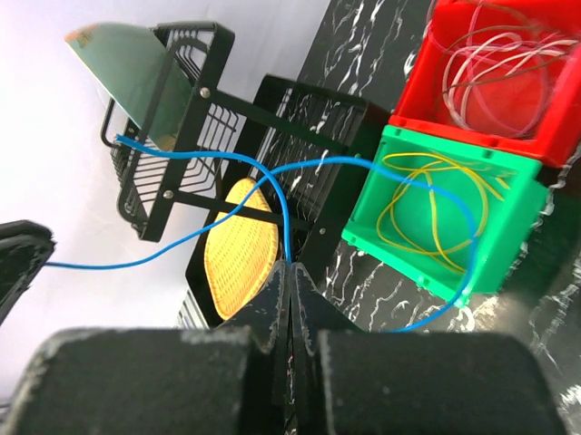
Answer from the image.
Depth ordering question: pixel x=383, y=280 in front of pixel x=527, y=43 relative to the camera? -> no
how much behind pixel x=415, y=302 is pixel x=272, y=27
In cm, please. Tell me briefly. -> 21.6cm.
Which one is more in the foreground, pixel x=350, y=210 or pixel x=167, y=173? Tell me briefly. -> That's pixel x=167, y=173.
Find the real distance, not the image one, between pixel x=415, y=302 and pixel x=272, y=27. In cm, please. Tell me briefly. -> About 49.7cm, straight-line.
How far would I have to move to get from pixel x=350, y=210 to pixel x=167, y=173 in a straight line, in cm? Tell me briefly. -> About 22.0cm.
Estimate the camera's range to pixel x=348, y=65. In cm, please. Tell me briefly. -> I'd estimate 51.3cm.
